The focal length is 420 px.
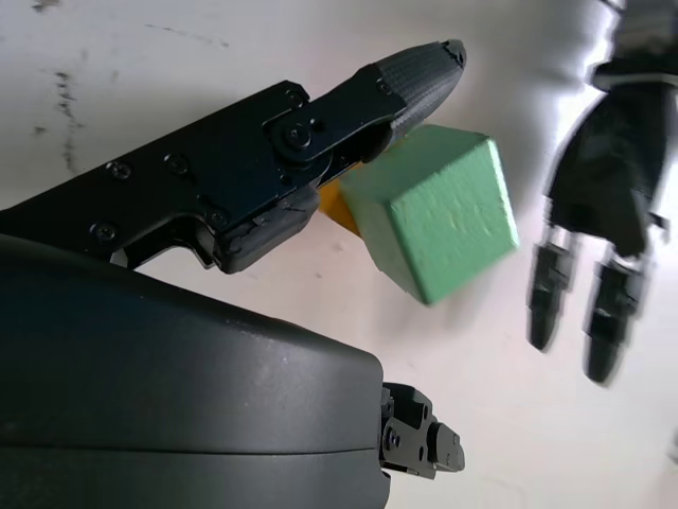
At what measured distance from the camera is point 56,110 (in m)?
0.21

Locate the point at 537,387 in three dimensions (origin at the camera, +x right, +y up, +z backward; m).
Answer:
(0.201, -0.140, -0.438)

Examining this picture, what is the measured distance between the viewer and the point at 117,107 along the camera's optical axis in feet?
0.71

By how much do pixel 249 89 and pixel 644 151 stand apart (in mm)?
237

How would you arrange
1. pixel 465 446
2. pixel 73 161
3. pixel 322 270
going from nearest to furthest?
pixel 73 161, pixel 322 270, pixel 465 446

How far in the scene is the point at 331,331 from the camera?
318 millimetres

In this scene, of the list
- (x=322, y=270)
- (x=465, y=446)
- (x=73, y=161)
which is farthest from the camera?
(x=465, y=446)

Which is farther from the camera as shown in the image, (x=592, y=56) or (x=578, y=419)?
(x=578, y=419)

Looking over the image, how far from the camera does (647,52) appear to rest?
0.25 meters

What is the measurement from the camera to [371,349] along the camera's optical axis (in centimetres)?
33.7

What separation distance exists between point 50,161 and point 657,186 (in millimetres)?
345

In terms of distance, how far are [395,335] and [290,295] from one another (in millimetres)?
100

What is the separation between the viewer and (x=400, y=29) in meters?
0.26

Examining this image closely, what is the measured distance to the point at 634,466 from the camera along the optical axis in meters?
0.58

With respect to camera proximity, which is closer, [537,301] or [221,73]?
[221,73]

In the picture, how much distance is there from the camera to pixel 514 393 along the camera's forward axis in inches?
16.82

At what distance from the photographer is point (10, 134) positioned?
0.20 meters

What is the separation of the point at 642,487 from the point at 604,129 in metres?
0.62

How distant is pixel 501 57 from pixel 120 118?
0.25m

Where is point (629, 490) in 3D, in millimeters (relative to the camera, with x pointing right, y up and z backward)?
(413, -344, -605)

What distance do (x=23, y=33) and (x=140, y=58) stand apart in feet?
0.16

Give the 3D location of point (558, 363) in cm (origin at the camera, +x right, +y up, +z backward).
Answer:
(22.4, -11.4, -43.9)

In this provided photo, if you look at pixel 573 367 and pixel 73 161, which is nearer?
pixel 73 161
